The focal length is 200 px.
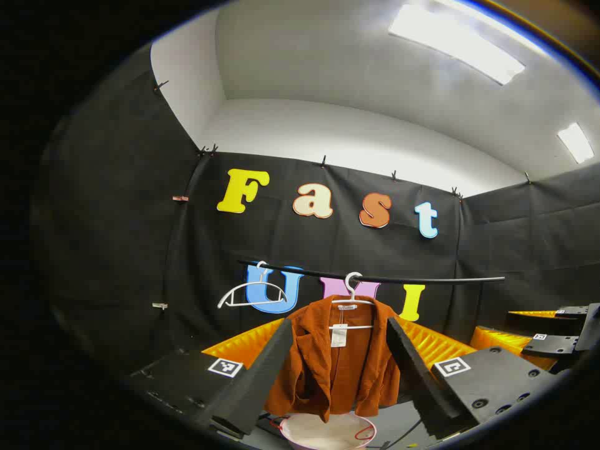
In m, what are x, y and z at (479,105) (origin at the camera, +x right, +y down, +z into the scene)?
(1.798, -1.525, 1.092)

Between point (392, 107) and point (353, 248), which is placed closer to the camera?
point (353, 248)

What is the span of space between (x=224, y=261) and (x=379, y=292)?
898 mm

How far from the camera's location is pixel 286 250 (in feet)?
3.576

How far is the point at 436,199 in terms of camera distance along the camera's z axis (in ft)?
3.699

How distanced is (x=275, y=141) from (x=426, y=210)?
1599 millimetres

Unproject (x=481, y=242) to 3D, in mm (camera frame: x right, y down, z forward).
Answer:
(1088, 121, 839)

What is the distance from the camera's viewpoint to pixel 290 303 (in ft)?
3.232

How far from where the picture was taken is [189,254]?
3.541 feet

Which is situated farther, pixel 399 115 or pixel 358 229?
pixel 399 115

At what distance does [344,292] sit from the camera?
39.86 inches

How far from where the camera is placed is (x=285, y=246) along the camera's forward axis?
3.593 ft

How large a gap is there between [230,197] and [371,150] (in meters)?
1.447

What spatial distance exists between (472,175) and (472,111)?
3.022 feet

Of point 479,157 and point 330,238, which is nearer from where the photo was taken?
point 330,238

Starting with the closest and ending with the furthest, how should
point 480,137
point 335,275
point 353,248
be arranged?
point 335,275 < point 353,248 < point 480,137

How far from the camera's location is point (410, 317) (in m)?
0.935

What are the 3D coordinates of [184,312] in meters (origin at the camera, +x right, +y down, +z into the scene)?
(-0.743, 0.579, 0.967)

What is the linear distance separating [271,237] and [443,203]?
116.7 cm

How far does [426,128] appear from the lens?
186.8 cm

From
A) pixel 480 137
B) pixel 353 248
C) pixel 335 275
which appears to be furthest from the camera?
pixel 480 137

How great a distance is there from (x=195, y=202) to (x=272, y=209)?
20.94 inches

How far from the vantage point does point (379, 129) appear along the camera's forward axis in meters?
1.879
